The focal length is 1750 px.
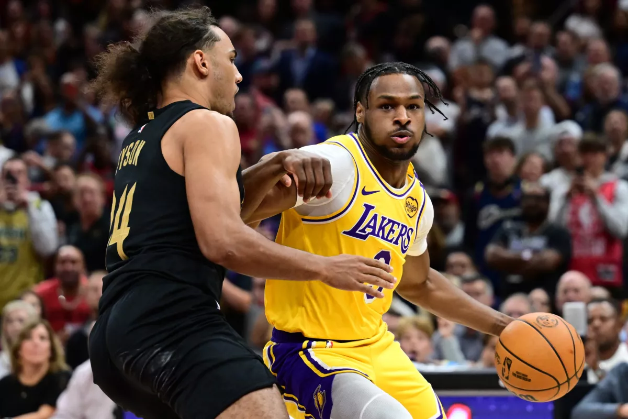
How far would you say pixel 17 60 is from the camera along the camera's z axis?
84.7 ft

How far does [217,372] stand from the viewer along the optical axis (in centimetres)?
597

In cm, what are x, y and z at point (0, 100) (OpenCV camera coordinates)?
(-421, -146, 2353)

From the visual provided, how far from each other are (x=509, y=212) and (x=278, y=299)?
9104 millimetres

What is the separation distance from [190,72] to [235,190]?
0.82m

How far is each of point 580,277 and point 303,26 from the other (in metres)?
8.91

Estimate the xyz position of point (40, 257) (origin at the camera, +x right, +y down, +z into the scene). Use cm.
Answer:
(-289, 51, 1848)

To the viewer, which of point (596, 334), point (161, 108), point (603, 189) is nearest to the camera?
point (161, 108)

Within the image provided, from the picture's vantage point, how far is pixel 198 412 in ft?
19.5

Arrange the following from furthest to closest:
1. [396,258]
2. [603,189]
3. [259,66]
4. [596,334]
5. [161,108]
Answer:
[259,66] > [603,189] > [596,334] > [396,258] > [161,108]

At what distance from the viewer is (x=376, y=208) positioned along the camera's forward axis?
789 centimetres

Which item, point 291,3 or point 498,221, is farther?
point 291,3

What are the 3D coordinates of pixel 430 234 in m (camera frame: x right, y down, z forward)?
(1.12, 0.24, 16.89)

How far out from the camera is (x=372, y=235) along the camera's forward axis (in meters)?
7.85

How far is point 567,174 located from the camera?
57.1 feet

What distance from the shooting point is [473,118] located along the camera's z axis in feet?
64.3

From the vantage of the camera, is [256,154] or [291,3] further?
[291,3]

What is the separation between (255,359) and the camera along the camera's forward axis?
6160mm

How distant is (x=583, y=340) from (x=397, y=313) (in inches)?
128

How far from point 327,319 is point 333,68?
1513 centimetres

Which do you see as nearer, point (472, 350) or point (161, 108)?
point (161, 108)

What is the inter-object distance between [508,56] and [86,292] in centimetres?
773

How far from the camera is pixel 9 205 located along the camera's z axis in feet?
59.4
